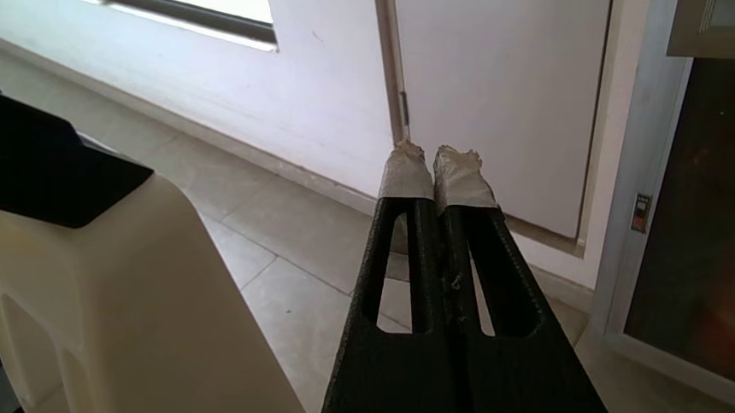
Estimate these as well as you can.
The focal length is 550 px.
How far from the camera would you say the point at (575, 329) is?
Approximately 144.2 centimetres.

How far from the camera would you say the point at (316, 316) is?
Approximately 161.4 centimetres.

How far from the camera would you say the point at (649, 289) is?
Approximately 104.4 centimetres.

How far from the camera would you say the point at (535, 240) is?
Approximately 145.6 centimetres.

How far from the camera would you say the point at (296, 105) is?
Approximately 177.9 centimetres.

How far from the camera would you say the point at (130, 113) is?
Approximately 260.9 centimetres.

